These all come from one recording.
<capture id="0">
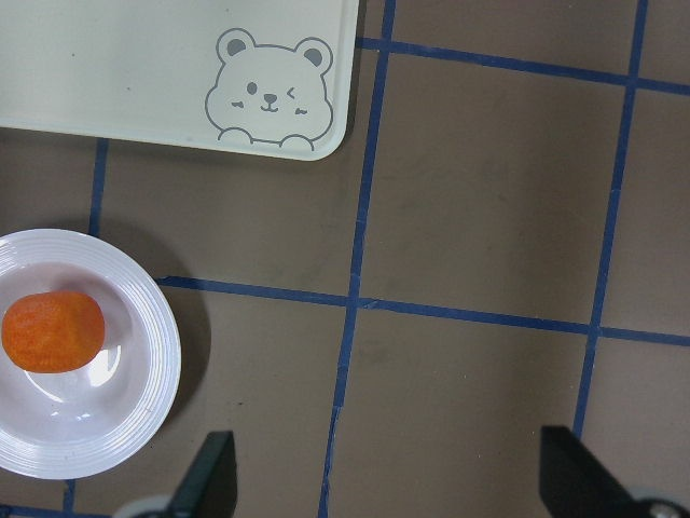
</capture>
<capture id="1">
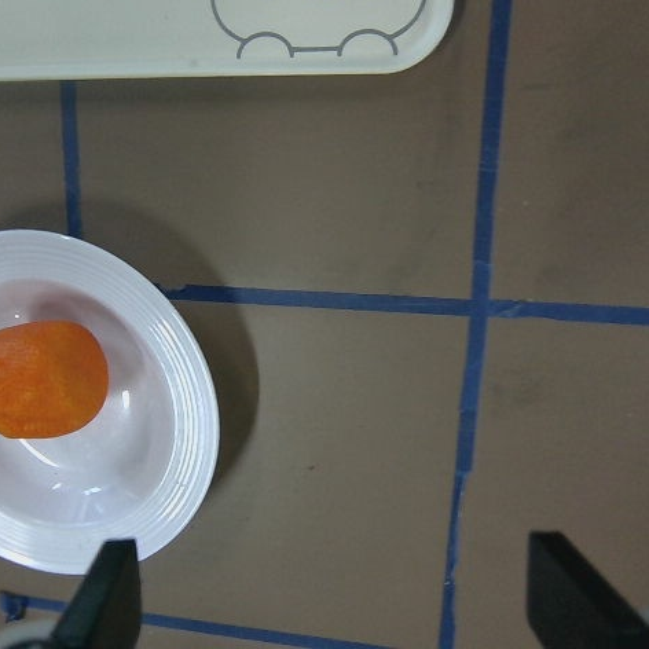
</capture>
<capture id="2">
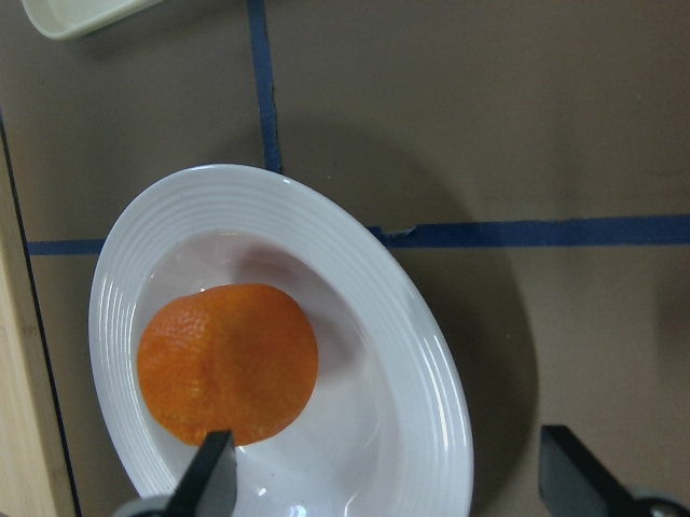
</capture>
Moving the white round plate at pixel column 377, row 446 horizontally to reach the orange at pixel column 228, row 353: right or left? Left
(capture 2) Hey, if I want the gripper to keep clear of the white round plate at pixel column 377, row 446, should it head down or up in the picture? Up
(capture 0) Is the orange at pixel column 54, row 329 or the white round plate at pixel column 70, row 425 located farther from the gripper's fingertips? The white round plate
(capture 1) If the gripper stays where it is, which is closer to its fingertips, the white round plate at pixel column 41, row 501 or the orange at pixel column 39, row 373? The orange
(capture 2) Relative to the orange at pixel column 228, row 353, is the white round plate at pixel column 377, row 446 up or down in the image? Down
